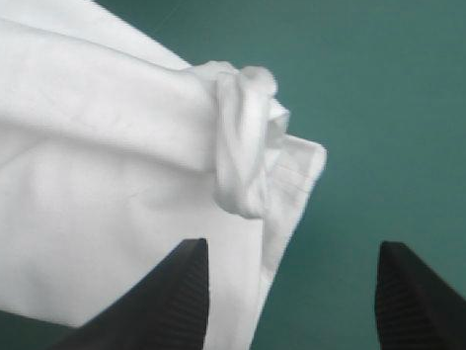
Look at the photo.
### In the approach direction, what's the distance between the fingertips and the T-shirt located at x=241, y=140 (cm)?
Around 5.2 cm to go.

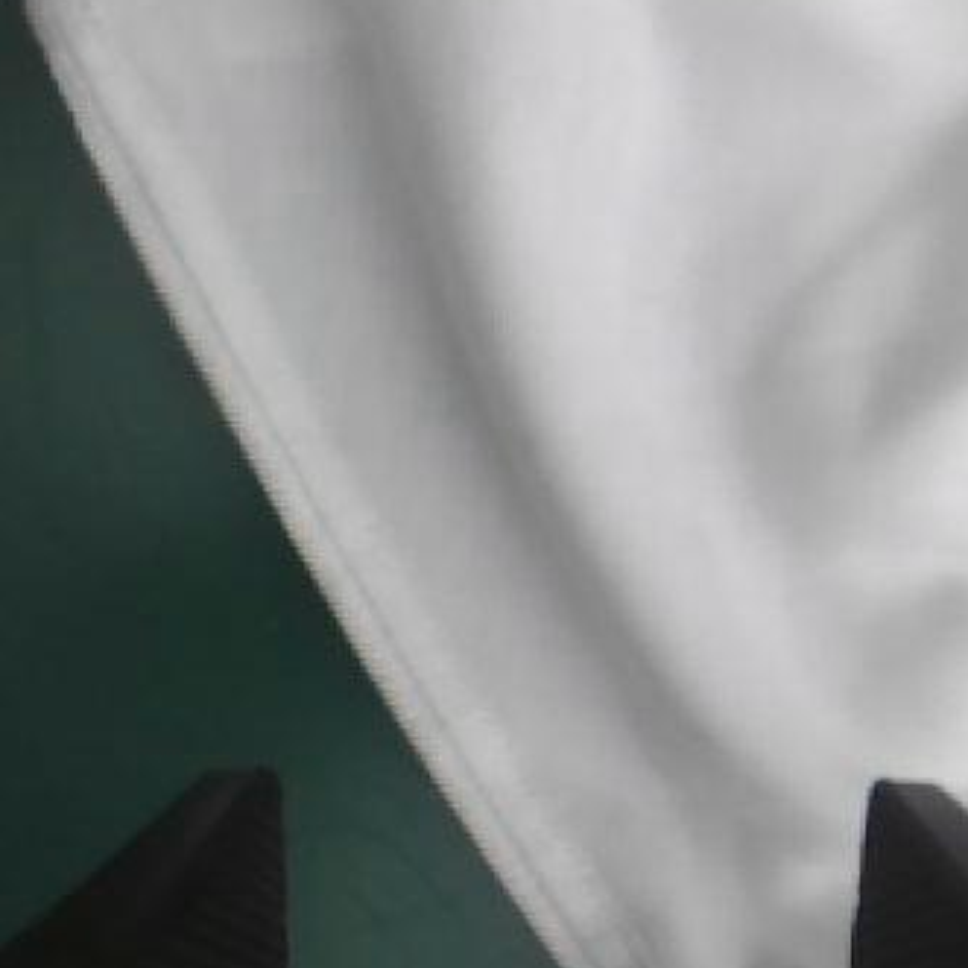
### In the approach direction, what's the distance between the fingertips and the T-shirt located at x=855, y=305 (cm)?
Around 7.7 cm to go.

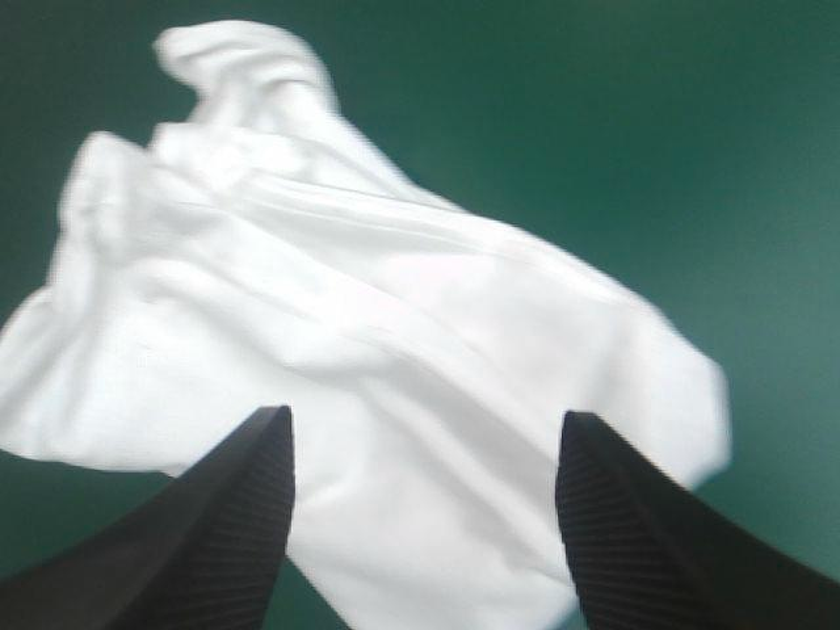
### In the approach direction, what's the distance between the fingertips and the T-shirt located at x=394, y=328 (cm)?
Around 13.5 cm to go.

